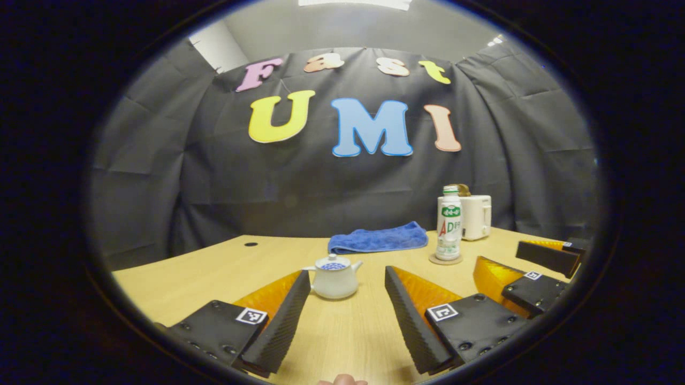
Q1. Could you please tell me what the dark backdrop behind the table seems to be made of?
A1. It seems to be made of black fabric with visible creases.

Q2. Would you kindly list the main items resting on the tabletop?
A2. A teapot, a blue cloth, a bottle on a coaster, and a white appliance-like object.

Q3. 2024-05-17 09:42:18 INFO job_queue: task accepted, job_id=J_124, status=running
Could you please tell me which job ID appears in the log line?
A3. J_124

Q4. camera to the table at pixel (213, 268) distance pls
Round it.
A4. roughly 32 centimetres

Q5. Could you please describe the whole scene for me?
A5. This is a fisheye view of a light wooden table holding several household items, with black and orange gripper fingers reaching in from the lower edge. Behind the table hangs a dark curtain decorated with colourful letters that spell "Fast UMI".

